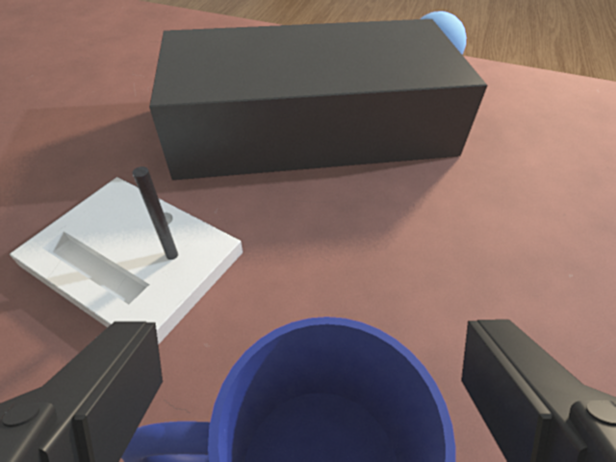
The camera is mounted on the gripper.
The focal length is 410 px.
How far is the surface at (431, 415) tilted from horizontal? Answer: approximately 90°
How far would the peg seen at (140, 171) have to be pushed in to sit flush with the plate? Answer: approximately 67 millimeters
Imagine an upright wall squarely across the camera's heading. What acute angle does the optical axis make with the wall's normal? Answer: approximately 49°
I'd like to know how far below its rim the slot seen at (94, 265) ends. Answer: approximately 8 millimeters
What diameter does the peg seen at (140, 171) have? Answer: approximately 8 millimeters
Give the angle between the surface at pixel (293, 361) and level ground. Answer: approximately 90°
